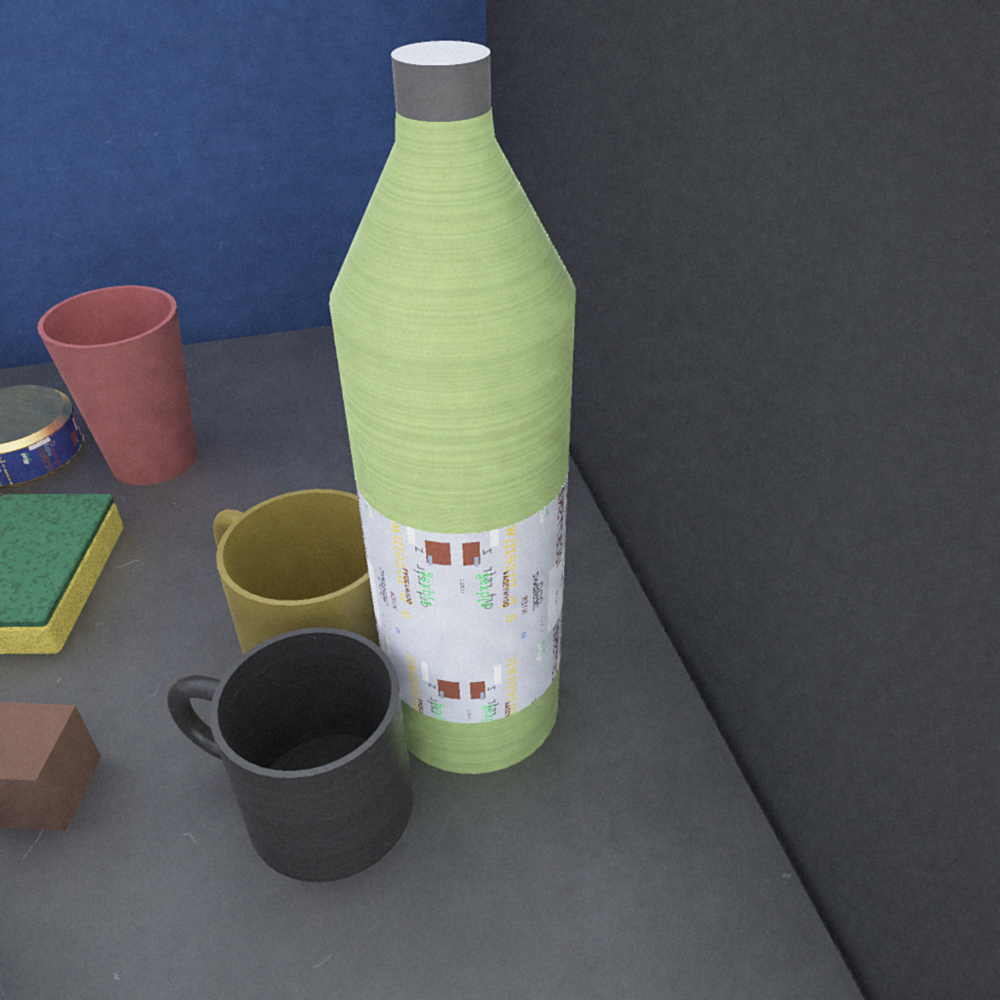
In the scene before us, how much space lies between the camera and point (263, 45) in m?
0.653

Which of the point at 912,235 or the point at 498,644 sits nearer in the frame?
the point at 912,235

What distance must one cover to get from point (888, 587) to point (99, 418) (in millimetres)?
481

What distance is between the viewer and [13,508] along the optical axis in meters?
0.552

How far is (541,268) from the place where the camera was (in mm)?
297

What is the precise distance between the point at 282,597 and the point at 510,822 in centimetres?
18.4

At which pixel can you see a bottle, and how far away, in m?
[459, 420], 0.303 m

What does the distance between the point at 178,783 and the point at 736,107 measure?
0.389m

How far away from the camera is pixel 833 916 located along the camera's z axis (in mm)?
379

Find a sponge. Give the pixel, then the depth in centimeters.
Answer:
(50, 564), 51.2 centimeters

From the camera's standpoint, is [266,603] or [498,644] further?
[266,603]

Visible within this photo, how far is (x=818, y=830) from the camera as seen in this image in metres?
0.379

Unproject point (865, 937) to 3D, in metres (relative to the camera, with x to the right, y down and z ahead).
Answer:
(0.145, 0.174, 0.355)

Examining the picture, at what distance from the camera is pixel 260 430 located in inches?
26.13

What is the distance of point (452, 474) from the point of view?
318 mm

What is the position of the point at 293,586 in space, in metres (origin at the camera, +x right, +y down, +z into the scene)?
(-0.117, 0.049, 0.507)

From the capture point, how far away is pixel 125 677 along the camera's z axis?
483 mm

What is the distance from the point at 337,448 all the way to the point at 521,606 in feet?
1.026

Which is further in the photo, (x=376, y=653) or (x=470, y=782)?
(x=470, y=782)
